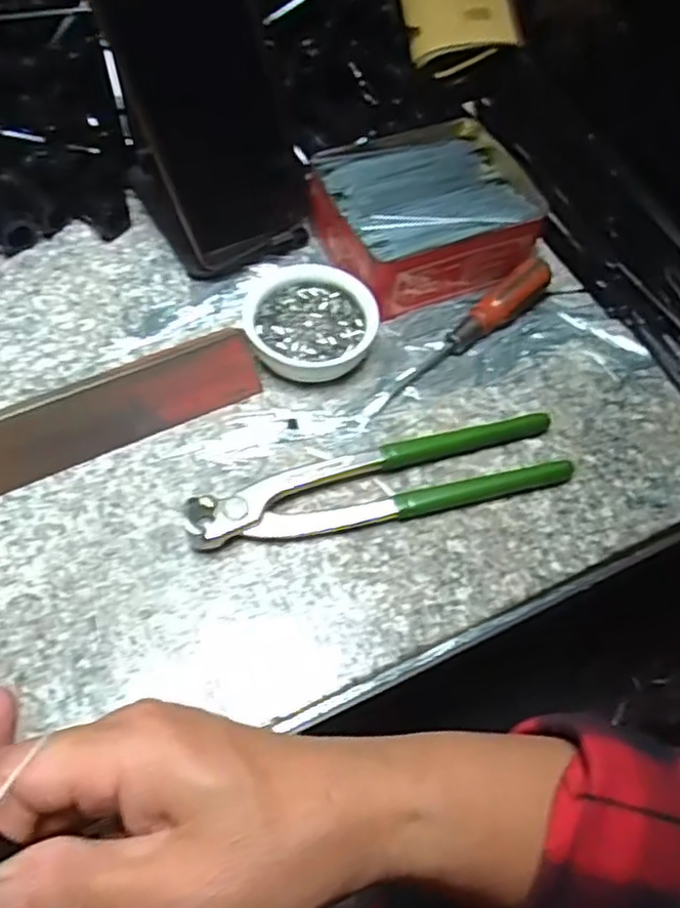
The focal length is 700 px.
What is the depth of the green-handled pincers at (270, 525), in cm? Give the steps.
Edges: (188, 540), (566, 460)
True size ≈ 19.8 cm
Apparent size = √((566 - 188)² + (540 - 460)²) = 386 px
Depth = focal length · true size / apparent size = 700 · 19.8 / 386 = 35.9 cm
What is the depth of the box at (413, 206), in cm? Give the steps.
Edges: (320, 245), (530, 180)
True size ≈ 13.6 cm
Apparent size = √((530 - 320)² + (245 - 180)²) = 220 px
Depth = focal length · true size / apparent size = 700 · 13.6 / 220 = 43.3 cm
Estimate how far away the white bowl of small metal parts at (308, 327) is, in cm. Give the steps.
Edges: (242, 323), (380, 323)
True size ≈ 7.8 cm
Apparent size = 380 - 242 = 138 px
Depth = focal length · true size / apparent size = 700 · 7.8 / 138 = 39.6 cm
